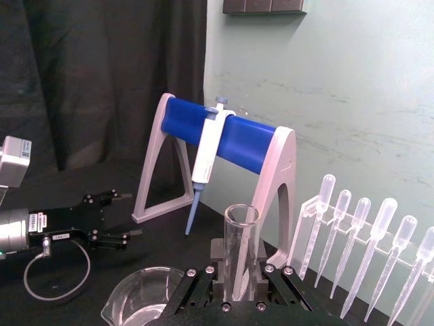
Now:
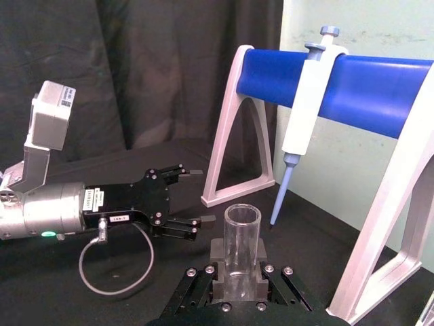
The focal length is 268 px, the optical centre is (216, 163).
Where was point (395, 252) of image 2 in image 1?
[276, 250]
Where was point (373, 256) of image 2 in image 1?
hidden
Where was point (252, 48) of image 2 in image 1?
[173, 97]
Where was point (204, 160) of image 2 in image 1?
[136, 181]
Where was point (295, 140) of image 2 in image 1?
[199, 173]
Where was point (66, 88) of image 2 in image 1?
[24, 141]
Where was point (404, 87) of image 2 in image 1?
[262, 143]
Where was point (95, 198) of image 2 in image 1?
[39, 221]
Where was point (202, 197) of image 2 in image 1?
[132, 214]
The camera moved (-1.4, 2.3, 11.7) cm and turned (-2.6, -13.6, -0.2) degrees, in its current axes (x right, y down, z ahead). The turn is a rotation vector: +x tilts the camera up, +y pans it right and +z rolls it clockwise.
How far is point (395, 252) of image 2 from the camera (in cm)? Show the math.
In image 1: (276, 250)
Lens distortion: small
With the camera's turn undone = (276, 250) rotated by (2.6, 13.6, 0.2) degrees = (346, 244)
Parallax in x = 346 − 395 = -49 px
Pixels from centre = 346 − 216 = 130 px
Depth = (focal length × move right − pixels from centre × move ahead) ÷ parallax = (268 × (-1.4) − 130 × 11.7) ÷ (-49) = (-375.2 − 1521) ÷ (-49) = -1896.2 ÷ (-49) = 38.7 cm
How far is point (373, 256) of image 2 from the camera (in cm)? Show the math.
In image 1: hidden, so can't triangulate
Estimated depth ≈ 25.4 cm
